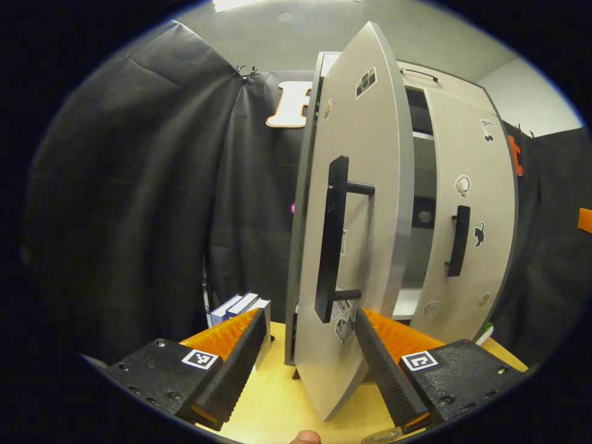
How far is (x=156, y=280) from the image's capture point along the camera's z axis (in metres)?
0.456

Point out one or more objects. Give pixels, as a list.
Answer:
- black cat (479, 235)
- wooden tabletop (277, 404)

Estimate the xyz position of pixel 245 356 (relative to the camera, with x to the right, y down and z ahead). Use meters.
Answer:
(-0.031, 0.084, 0.083)

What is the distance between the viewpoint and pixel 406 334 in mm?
86

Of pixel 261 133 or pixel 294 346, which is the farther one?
pixel 261 133

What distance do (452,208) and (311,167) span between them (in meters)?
0.273

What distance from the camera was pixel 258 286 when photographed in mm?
748

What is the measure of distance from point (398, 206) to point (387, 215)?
13 mm

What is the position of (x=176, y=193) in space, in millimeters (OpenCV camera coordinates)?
(-379, -103, 536)

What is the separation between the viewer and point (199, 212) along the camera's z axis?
0.642 m

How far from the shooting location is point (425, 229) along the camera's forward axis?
552 mm

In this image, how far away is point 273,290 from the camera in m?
0.747

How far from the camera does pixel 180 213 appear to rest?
0.560m

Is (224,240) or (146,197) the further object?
(224,240)

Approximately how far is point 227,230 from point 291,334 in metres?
0.490

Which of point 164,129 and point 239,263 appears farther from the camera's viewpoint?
point 239,263

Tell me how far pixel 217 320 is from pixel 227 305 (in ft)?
0.214

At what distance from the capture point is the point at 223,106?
67.1 centimetres
